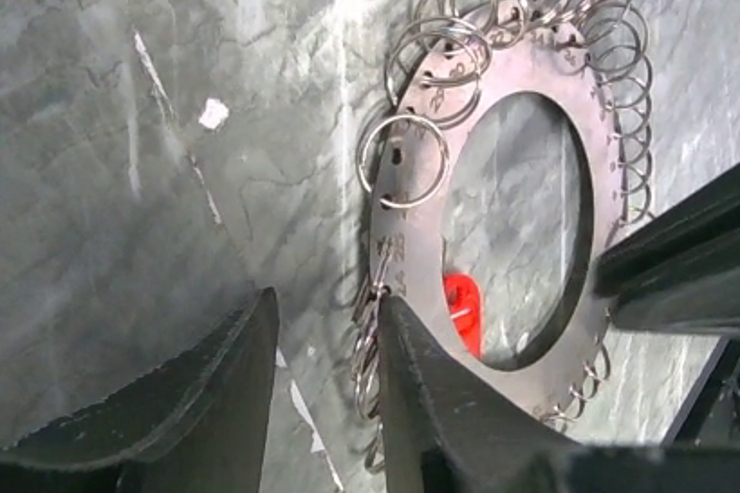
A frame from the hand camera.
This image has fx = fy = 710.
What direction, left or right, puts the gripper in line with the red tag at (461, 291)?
right
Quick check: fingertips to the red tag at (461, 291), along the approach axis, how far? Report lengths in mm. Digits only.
31
